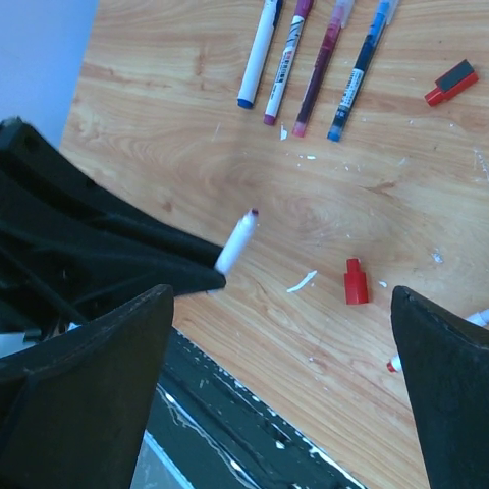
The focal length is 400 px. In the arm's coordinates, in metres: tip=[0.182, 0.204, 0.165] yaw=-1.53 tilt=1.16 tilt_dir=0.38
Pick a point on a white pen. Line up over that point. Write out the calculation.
White pen: pixel (270, 24)
Going straight down, the gripper lands at: (412, 302)
Gap right in the picture: about -0.114 m
Gap up in the picture: about 0.263 m
Picture right, in the arm's axes = (cos(yaw), sin(yaw)) = (cos(-1.53), sin(-1.53)) = (0.041, -0.999)
Picture up, in the arm's axes = (-sin(yaw), cos(yaw)) = (0.999, 0.041)
Move = gap right * picture right + gap up * picture up = -0.114 * (0.041, -0.999) + 0.263 * (0.999, 0.041) = (0.258, 0.125) m
Goal = tip + move = (0.182, 0.204) + (0.258, 0.125) = (0.440, 0.329) m
Length of the move = sqrt(0.258^2 + 0.125^2) = 0.287 m
Lined up before the move (within 0.02 m)? 0.287 >= 0.02, so no
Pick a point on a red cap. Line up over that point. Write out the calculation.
Red cap: pixel (354, 277)
Going straight down, the gripper lands at: (412, 302)
Gap right in the picture: about -0.038 m
Gap up in the picture: about 0.019 m
Picture right, in the arm's axes = (cos(yaw), sin(yaw)) = (cos(-1.53), sin(-1.53)) = (0.041, -0.999)
Picture up, in the arm's axes = (-sin(yaw), cos(yaw)) = (0.999, 0.041)
Move = gap right * picture right + gap up * picture up = -0.038 * (0.041, -0.999) + 0.019 * (0.999, 0.041) = (0.017, 0.039) m
Goal = tip + move = (0.182, 0.204) + (0.017, 0.039) = (0.199, 0.243) m
Length of the move = sqrt(0.017^2 + 0.039^2) = 0.043 m
Lined up before the move (within 0.02 m)? 0.043 >= 0.02, so no
